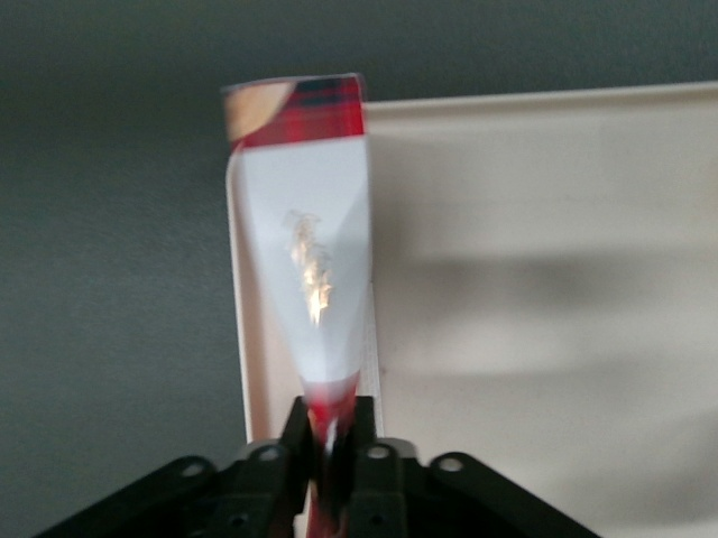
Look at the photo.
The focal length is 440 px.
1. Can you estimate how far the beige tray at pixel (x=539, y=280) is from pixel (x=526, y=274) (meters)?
roughly 0.007 metres
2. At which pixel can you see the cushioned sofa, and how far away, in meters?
not in view
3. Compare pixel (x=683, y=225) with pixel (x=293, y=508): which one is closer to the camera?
pixel (x=293, y=508)
